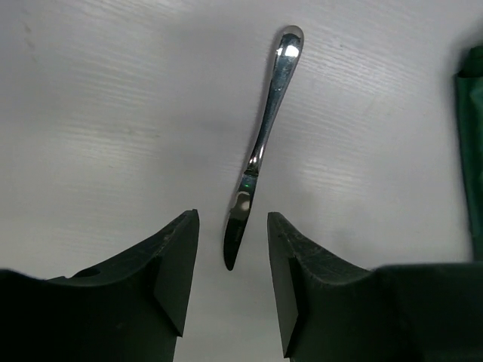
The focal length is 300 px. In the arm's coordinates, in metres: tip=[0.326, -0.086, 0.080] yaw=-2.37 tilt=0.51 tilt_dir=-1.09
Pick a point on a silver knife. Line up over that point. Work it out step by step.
Silver knife: pixel (289, 44)
Going straight down, the gripper lands at: (219, 169)
Error right in the image ≈ 0.046 m
Error up in the image ≈ 0.083 m
Image right, in the arm's axes = (cos(yaw), sin(yaw)) = (cos(-2.37), sin(-2.37)) = (-0.717, -0.697)
Image up, in the arm's axes = (-sin(yaw), cos(yaw)) = (0.697, -0.717)
Move = error right · image right + error up · image up = 0.046 · (-0.717, -0.697) + 0.083 · (0.697, -0.717) = (0.025, -0.092) m
Target = tip + move = (0.326, -0.086) + (0.025, -0.092) = (0.351, -0.178) m
Distance to move = √(0.025² + (-0.092)²) = 0.095 m
Lined up before moving (within 0.02 m)? 0.095 ≥ 0.02, so no
